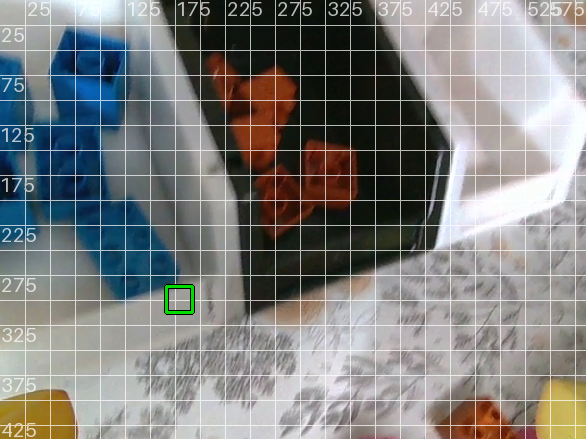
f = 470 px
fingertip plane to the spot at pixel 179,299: 10 centimetres
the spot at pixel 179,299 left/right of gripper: left
